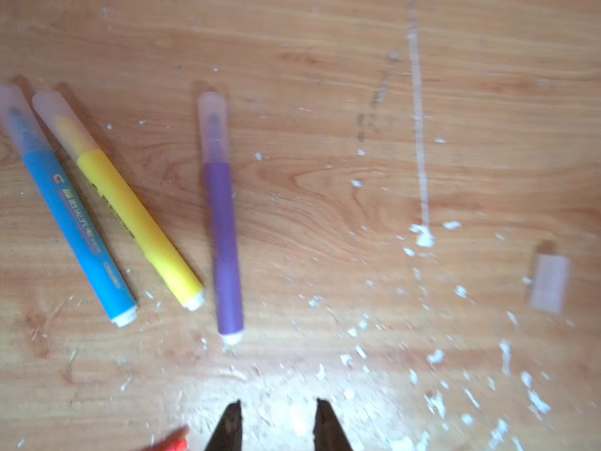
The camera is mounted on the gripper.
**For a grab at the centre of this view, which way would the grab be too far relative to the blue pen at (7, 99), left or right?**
right

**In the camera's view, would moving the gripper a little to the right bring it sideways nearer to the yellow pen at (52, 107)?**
no

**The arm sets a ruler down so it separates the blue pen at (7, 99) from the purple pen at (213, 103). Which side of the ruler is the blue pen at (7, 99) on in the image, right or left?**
left

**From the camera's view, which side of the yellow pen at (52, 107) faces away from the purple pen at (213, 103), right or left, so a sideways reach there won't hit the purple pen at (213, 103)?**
left

